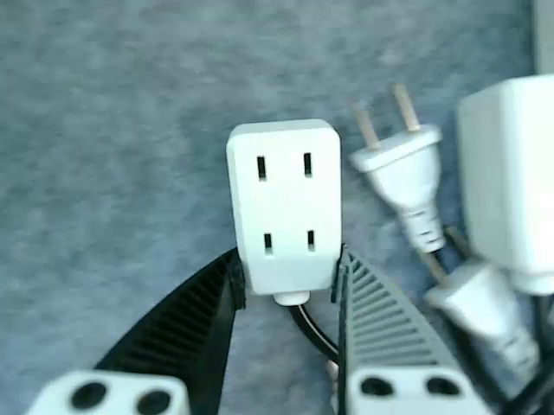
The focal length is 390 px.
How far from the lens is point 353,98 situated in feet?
0.43

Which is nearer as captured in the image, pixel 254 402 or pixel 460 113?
pixel 460 113

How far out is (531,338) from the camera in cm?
14.3

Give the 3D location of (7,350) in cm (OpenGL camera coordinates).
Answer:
(-10.4, -5.5, -15.0)

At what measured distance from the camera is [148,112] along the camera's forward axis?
0.432 ft

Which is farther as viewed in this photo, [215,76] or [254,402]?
[254,402]

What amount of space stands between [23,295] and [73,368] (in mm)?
34

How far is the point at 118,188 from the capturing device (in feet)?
0.45

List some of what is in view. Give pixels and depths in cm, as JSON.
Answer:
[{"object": "smooth white rectangular socket block", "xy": [285, 203], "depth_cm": 11.7}]

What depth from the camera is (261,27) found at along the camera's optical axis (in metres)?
0.12

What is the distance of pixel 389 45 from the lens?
0.13m

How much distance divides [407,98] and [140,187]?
0.09 m

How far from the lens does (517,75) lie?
127 millimetres

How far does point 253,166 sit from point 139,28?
60mm

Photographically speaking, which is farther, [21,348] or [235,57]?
[21,348]

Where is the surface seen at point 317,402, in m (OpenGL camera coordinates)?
(0.015, -0.076, -0.152)

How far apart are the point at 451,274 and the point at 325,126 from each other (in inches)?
2.83

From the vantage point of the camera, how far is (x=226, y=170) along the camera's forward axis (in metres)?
0.14
